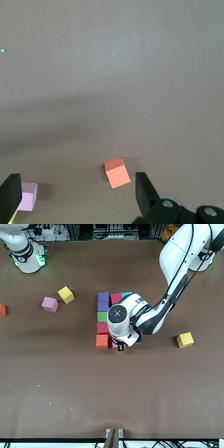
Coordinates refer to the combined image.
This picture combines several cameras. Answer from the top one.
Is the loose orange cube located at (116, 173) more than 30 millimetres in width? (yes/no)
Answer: Yes.
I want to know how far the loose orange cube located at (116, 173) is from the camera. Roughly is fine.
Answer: It's roughly 579 millimetres from the lens.
